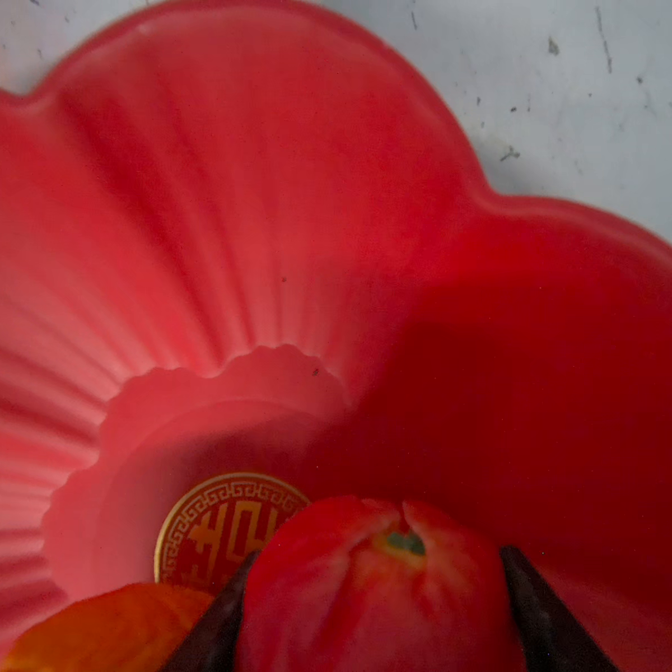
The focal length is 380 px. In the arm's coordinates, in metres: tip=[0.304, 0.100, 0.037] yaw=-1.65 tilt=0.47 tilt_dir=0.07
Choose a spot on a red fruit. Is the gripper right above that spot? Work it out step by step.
Red fruit: pixel (355, 582)
Where the gripper would land: (379, 517)
Gap right in the image ≈ -0.001 m
Gap up in the image ≈ 0.012 m (as if seen from straight overhead; perspective puts the point's pixel below the landing spot)
Image right, in the arm's axes = (cos(yaw), sin(yaw)) = (cos(-1.65), sin(-1.65)) = (-0.079, -0.997)
Image up, in the arm's axes = (-sin(yaw), cos(yaw)) = (0.997, -0.079)
Move = gap right * image right + gap up * image up = -0.001 * (-0.079, -0.997) + 0.012 * (0.997, -0.079) = (0.012, 0.000) m
New position = tip + move = (0.304, 0.100) + (0.012, 0.000) = (0.316, 0.100) m
Distance to move = sqrt(0.012^2 + 0.000^2) = 0.012 m
Lined up (within 0.02 m)? 0.012 < 0.02, so yes
